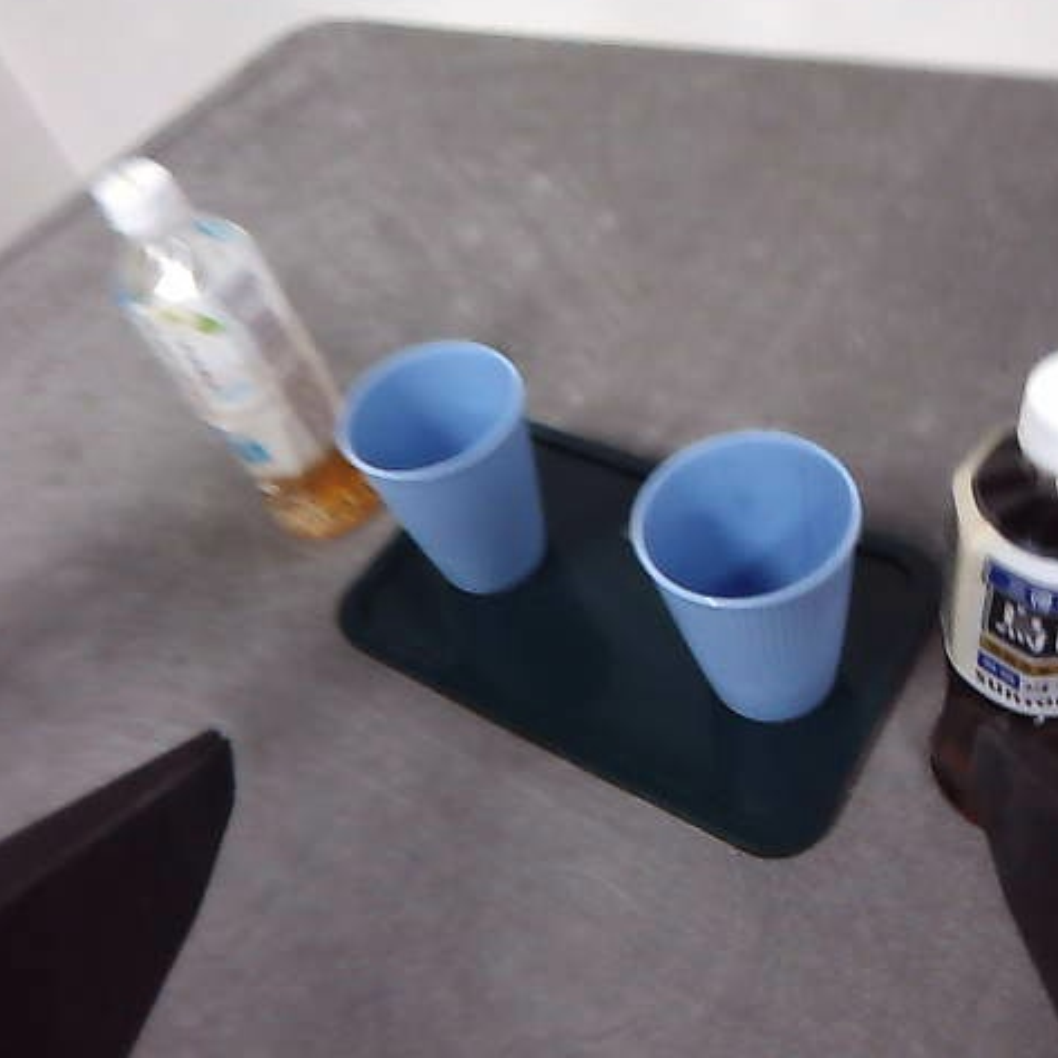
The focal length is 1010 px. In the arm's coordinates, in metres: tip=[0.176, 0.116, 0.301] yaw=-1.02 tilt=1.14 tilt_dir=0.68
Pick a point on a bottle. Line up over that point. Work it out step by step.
Bottle: at (197, 291)
Going straight down, the gripper lands: below the image
Gap right in the image ≈ -0.205 m
Gap up in the image ≈ 0.304 m
Image right, in the arm's axes = (cos(yaw), sin(yaw)) = (cos(-1.02), sin(-1.02)) = (0.523, -0.852)
Image up, in the arm's axes = (-sin(yaw), cos(yaw)) = (0.852, 0.523)
Move = gap right * image right + gap up * image up = -0.205 * (0.523, -0.852) + 0.304 * (0.852, 0.523) = (0.152, 0.334) m
New position = tip + move = (0.176, 0.116) + (0.152, 0.334) = (0.328, 0.450) m
Distance to move = sqrt(0.152^2 + 0.334^2) = 0.367 m
Already lined up (within 0.02 m)? 0.367 >= 0.02, so no
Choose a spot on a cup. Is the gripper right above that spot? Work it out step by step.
Cup: at (745, 522)
Going straight down, the gripper lands: below the image
Gap right in the image ≈ 0.007 m
Gap up in the image ≈ 0.224 m
Image right, in the arm's axes = (cos(yaw), sin(yaw)) = (cos(-1.02), sin(-1.02)) = (0.523, -0.852)
Image up, in the arm's axes = (-sin(yaw), cos(yaw)) = (0.852, 0.523)
Move = gap right * image right + gap up * image up = 0.007 * (0.523, -0.852) + 0.224 * (0.852, 0.523) = (0.195, 0.111) m
New position = tip + move = (0.176, 0.116) + (0.195, 0.111) = (0.371, 0.227) m
Distance to move = sqrt(0.195^2 + 0.111^2) = 0.224 m
Lined up (within 0.02 m)? 0.224 >= 0.02, so no
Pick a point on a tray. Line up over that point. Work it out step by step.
Tray: at (575, 660)
Going straight down, the gripper lands: below the image
Gap right in the image ≈ -0.082 m
Gap up in the image ≈ 0.209 m
Image right, in the arm's axes = (cos(yaw), sin(yaw)) = (cos(-1.02), sin(-1.02)) = (0.523, -0.852)
Image up, in the arm's axes = (-sin(yaw), cos(yaw)) = (0.852, 0.523)
Move = gap right * image right + gap up * image up = -0.082 * (0.523, -0.852) + 0.209 * (0.852, 0.523) = (0.135, 0.179) m
New position = tip + move = (0.176, 0.116) + (0.135, 0.179) = (0.311, 0.295) m
Distance to move = sqrt(0.135^2 + 0.179^2) = 0.224 m
Already lined up (within 0.02 m)? 0.224 >= 0.02, so no
